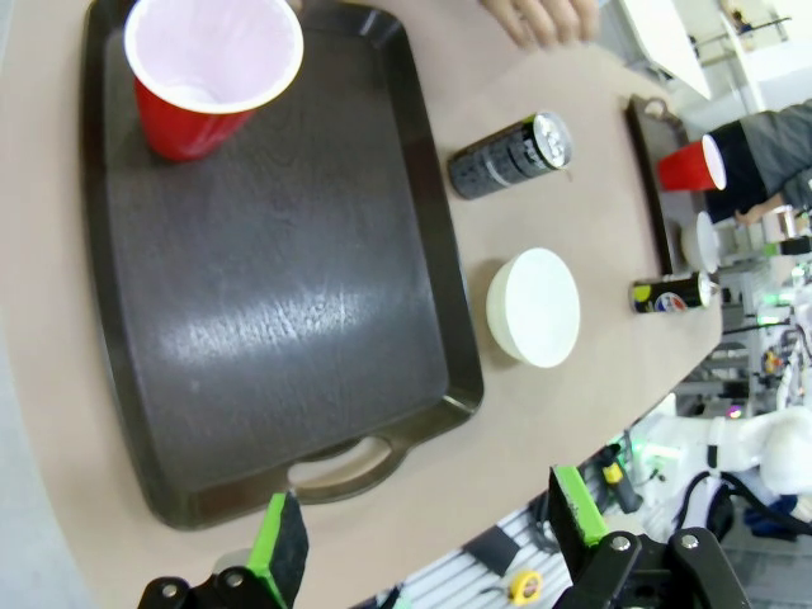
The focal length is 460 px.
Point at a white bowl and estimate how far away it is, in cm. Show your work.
Pixel: (536, 308)
Opposite edges: (533, 248), (533, 366)
Span in pixels = 366 - 248 = 118 px
True span ≈ 11.1 cm
Distance from the camera = focal length · true span / span in pixels = 460 · 11.1 / 118 = 43.3 cm
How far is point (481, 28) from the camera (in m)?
0.469
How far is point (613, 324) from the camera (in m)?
0.539
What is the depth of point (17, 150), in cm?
21.6
